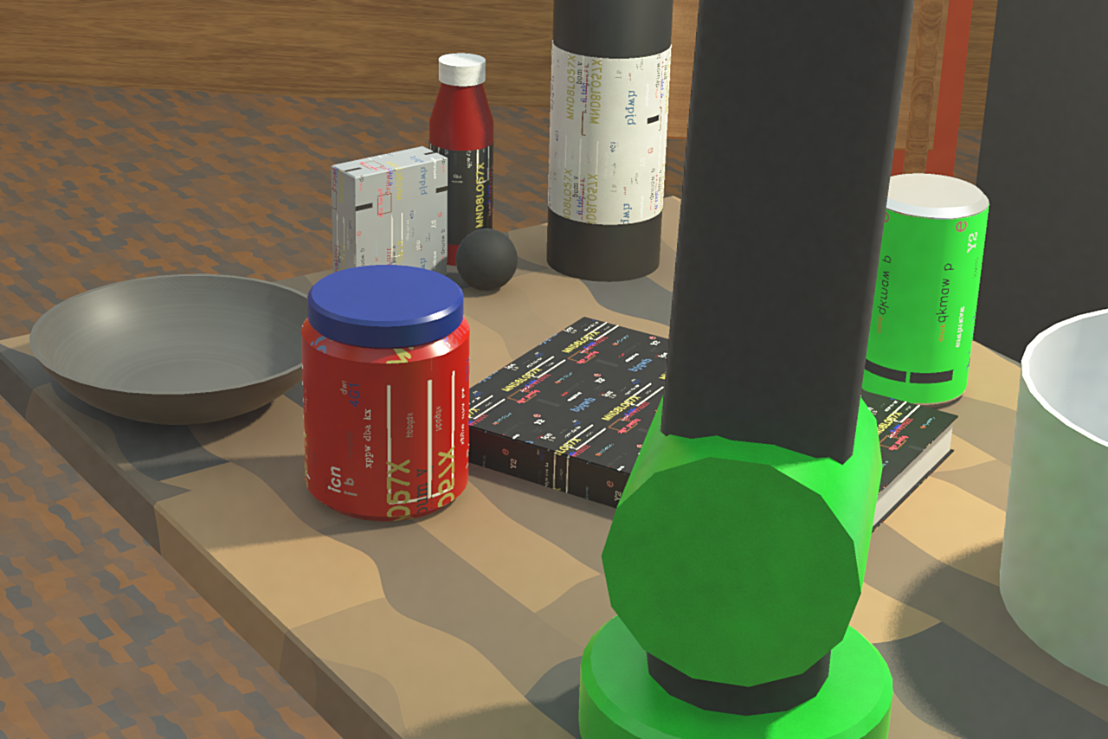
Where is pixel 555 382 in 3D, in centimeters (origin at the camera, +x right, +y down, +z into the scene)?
(0.1, 0.7, 114.7)

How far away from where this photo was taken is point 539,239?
4.628 ft

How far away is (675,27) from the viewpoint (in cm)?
253.3

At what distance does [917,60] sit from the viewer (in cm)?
251.8

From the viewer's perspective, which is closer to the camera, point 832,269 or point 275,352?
point 832,269

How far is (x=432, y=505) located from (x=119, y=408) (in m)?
0.186

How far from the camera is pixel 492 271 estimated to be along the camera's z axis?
4.270 ft

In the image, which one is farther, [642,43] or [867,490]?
[642,43]

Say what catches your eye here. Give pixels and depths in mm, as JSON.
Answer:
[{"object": "bottle", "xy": [464, 145], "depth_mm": 1327}, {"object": "ball", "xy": [486, 260], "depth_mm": 1299}]

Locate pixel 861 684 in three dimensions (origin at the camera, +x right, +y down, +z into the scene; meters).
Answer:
(0.128, 0.131, 0.853)

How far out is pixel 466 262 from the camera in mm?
1304

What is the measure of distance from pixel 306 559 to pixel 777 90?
0.395 metres

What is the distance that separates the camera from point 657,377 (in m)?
1.156

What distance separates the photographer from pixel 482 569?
1000 millimetres

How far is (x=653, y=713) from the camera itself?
830 mm

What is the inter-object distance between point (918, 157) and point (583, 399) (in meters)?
1.528

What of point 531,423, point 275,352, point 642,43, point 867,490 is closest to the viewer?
point 867,490

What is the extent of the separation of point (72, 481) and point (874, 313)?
196.5cm
